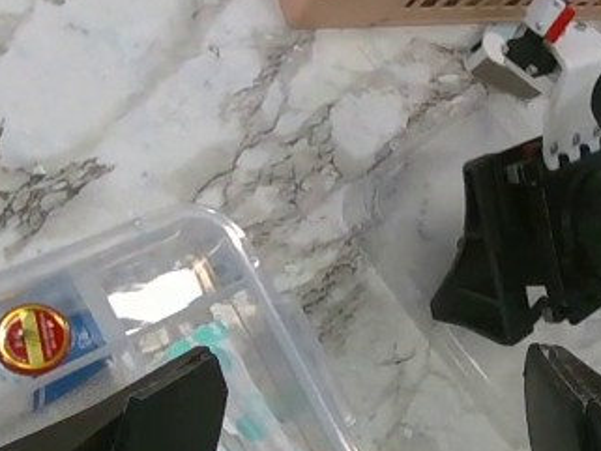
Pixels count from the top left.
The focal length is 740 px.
**From the camera, how far is the point at [397, 184]?**
Approx. 49.7 centimetres.

**From the camera, how far is the point at [332, 281]?**
Approx. 45.5 centimetres.

**From the camera, how far is the point at [178, 427]?**
Approx. 12.2 centimetres.

**From the camera, how far is the point at [345, 2]?**
Approx. 48.6 centimetres.

**From the camera, how far is the point at [482, 448]?**
Approx. 46.0 centimetres.

**From the camera, how far is the point at [178, 75]?**
Approx. 45.9 centimetres.

